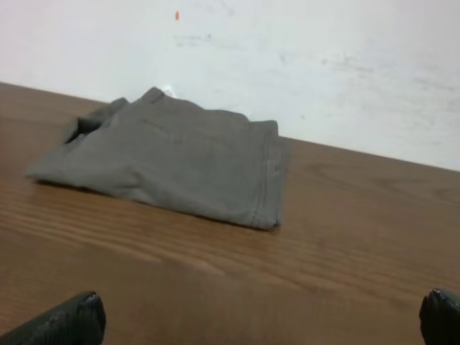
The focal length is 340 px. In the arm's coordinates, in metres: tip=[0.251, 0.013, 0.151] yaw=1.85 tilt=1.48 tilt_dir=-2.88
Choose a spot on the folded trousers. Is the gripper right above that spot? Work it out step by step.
Folded trousers: at (173, 157)
Spot straight below the gripper: below the image
Error right in the image ≈ -0.092 m
Error up in the image ≈ 0.319 m
Image right, in the arm's axes = (cos(yaw), sin(yaw)) = (cos(1.85), sin(1.85)) = (-0.276, 0.961)
Image up, in the arm's axes = (-sin(yaw), cos(yaw)) = (-0.961, -0.276)
Move = error right × image right + error up × image up = -0.092 × (-0.276, 0.961) + 0.319 × (-0.961, -0.276) = (-0.281, -0.176) m
Target = tip + move = (0.251, 0.013) + (-0.281, -0.176) = (-0.030, -0.163) m
Length of the move = √((-0.281)² + (-0.176)²) = 0.332 m
Lined up (within 0.02 m)? 0.332 ≥ 0.02, so no
